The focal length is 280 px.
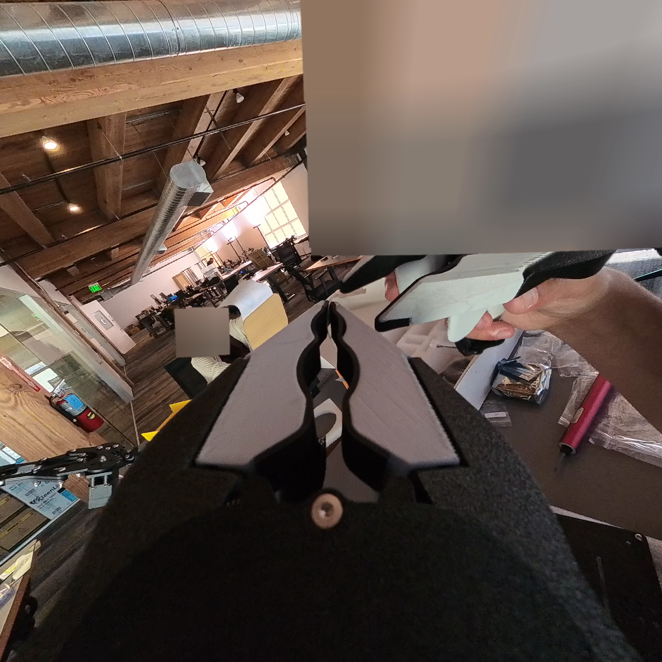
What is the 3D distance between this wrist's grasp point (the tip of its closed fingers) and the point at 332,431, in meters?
0.488

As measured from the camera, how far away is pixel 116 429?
3.327 meters

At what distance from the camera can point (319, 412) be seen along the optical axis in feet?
2.177

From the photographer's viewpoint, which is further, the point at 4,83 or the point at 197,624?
the point at 4,83

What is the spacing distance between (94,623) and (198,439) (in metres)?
0.033

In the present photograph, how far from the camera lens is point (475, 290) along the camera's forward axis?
0.119 metres

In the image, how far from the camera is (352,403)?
7.8 cm

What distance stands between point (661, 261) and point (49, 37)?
3.861 meters

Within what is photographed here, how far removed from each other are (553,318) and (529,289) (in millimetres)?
111

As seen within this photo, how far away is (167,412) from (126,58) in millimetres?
3988

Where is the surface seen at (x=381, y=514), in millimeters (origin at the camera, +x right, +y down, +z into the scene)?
(9, 34, 51)

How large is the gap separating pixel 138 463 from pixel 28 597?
6.883ft

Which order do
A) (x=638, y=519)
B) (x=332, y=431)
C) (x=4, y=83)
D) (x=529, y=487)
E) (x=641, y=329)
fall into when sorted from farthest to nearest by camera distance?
(x=4, y=83) → (x=332, y=431) → (x=638, y=519) → (x=641, y=329) → (x=529, y=487)

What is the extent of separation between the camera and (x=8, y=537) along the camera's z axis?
2829mm

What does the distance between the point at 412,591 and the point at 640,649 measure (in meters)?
0.366

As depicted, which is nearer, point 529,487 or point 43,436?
point 529,487

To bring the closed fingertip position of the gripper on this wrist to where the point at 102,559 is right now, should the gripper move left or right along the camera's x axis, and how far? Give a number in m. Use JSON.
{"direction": "left", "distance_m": 0.040}

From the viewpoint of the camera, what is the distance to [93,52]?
1.623 m

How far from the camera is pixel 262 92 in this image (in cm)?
434.7

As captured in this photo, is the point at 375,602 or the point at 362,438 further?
the point at 362,438

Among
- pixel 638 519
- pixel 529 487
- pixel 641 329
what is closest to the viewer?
pixel 529 487

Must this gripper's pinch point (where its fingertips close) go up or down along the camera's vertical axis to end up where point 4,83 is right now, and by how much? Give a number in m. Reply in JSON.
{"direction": "up", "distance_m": 1.462}

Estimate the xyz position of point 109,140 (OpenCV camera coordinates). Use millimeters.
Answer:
(-2532, -2174, 3175)

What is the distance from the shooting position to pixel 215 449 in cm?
6.6

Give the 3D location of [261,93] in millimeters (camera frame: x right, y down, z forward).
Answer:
(-1091, -3733, 4361)

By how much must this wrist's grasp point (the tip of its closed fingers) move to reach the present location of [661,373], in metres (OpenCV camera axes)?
(0.244, 0.046, 0.052)

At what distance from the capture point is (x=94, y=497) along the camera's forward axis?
0.282m
